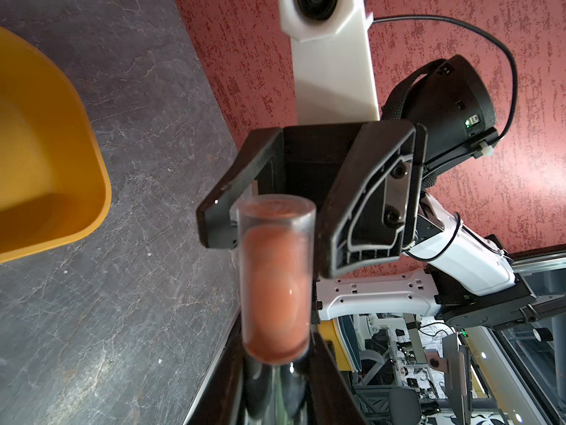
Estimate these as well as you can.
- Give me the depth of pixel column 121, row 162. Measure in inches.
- Roughly 12.4 in.
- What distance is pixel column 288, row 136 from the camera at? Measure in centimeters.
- Estimated at 14.6 cm.
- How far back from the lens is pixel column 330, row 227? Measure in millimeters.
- About 75 mm.
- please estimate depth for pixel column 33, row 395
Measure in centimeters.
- It's roughly 19.0 cm from the lens.
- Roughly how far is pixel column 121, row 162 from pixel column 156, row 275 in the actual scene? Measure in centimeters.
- Estimated: 15.0 cm.
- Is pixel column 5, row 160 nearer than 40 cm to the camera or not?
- Yes.
